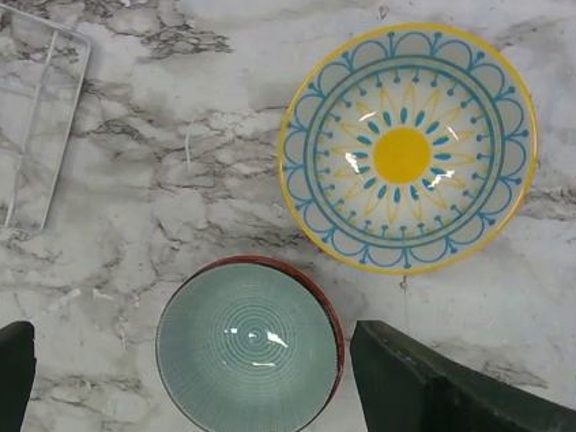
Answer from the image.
Depth to the table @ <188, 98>, please.
A) 39cm
B) 19cm
A
From the camera's point of view, is the yellow bowl @ <406, 146> or the teal bowl @ <249, 349> farther away?
A) the yellow bowl
B) the teal bowl
B
the teal bowl @ <249, 349>, width
A) 3cm
B) 5cm
C) 1cm
D) 11cm
D
Taking depth into account, what's the distance between the yellow bowl @ <406, 146> and the table?
A) 4cm
B) 8cm
C) 2cm
D) 16cm
D
